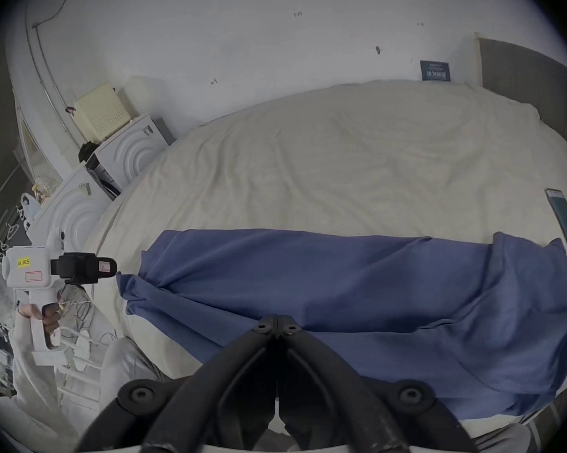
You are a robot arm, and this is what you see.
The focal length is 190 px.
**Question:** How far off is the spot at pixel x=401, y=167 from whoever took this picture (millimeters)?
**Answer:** It's roughly 260 mm from the lens.

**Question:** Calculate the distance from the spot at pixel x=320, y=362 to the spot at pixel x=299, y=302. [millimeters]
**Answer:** 107 mm or so.

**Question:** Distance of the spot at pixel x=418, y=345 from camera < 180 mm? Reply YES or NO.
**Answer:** YES

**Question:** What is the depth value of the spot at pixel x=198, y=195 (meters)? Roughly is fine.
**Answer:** Looks like 0.41 m.

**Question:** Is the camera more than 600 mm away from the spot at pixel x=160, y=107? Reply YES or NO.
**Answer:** YES

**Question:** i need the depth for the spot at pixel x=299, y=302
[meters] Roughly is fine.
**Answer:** About 0.16 m from the camera.

